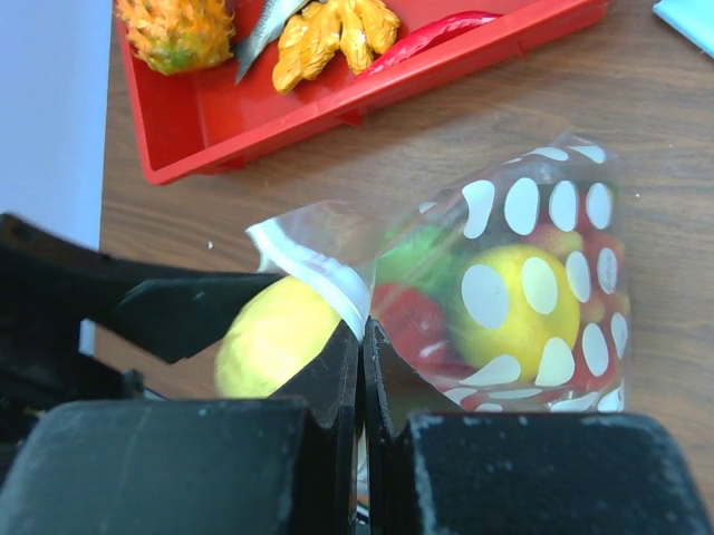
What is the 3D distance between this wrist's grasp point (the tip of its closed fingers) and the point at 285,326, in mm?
38

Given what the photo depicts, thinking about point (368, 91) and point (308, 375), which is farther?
point (368, 91)

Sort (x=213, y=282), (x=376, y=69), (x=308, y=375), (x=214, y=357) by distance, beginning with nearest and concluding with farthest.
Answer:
(x=308, y=375) → (x=213, y=282) → (x=376, y=69) → (x=214, y=357)

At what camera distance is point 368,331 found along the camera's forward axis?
0.426ft

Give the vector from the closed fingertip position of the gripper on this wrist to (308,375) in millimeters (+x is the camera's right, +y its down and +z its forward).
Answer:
(-11, 4, -55)

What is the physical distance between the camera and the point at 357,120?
38.9 centimetres

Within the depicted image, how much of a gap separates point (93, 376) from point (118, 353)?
1.626 feet

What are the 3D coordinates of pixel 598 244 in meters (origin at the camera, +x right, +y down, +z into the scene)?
(0.139, -0.018, 0.260)

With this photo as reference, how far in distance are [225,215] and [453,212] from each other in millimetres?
351

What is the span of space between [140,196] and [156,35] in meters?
0.239

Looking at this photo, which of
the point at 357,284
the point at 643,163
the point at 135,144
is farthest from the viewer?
the point at 135,144

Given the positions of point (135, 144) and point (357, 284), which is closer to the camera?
point (357, 284)

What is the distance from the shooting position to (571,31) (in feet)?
1.026

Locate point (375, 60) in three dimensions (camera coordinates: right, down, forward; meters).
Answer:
(0.008, -0.176, 0.360)

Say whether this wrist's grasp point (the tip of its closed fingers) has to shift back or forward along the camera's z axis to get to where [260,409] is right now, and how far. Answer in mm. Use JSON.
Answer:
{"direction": "back", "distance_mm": 116}

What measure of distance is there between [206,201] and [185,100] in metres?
0.112

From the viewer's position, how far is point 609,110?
0.312m

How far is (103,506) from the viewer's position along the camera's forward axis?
1.14 inches

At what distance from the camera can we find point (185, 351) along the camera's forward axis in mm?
222

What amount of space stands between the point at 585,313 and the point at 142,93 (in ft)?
1.483

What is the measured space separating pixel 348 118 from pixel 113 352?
0.501m

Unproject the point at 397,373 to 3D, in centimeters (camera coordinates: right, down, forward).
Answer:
(0.7, 2.2, 9.6)

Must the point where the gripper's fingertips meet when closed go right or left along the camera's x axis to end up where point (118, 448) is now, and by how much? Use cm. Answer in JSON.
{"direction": "left", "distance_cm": 1.6}

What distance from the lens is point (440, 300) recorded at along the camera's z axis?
19.8cm

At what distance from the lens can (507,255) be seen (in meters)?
0.214

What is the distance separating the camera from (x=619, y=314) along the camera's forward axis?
276 millimetres

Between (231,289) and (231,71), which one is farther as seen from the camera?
(231,71)
